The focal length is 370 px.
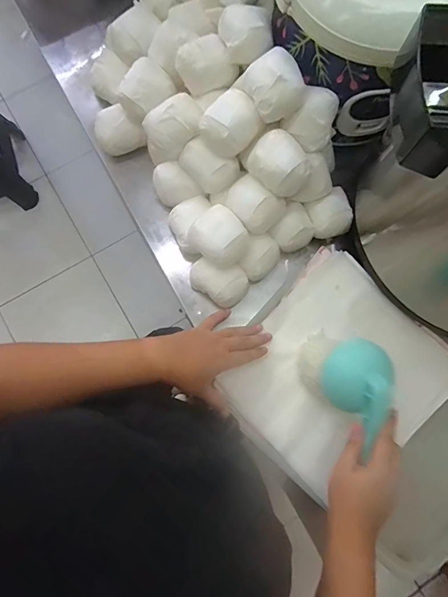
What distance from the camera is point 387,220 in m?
0.526

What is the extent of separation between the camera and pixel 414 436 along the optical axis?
538 mm

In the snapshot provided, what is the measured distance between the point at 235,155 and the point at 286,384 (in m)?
0.341

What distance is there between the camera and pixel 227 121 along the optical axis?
1.615ft

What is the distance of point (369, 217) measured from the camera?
1.791 ft

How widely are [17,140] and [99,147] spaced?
1.080 m

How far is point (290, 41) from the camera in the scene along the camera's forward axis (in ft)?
1.591

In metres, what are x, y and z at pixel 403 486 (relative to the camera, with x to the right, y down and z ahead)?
(0.250, 0.261, 0.521)

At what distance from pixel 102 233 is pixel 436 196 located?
128.4cm

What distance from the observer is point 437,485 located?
1.697 ft

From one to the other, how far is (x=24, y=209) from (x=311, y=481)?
153.2 centimetres

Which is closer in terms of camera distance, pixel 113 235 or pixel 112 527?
pixel 112 527

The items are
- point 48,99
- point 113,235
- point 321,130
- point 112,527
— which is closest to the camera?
point 112,527

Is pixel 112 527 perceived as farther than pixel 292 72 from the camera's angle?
No

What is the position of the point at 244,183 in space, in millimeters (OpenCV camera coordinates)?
(29, -164, 532)

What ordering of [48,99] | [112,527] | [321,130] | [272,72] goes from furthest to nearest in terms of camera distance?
[48,99] > [321,130] > [272,72] > [112,527]

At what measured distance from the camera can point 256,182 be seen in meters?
0.524

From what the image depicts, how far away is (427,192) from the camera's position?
442mm

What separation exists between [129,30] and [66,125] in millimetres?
1440

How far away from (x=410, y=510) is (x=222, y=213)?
48.3 centimetres

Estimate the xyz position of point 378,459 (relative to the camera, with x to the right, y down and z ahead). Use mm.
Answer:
(182, 190, 439)

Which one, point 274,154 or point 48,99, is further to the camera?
point 48,99

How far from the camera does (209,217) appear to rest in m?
0.516
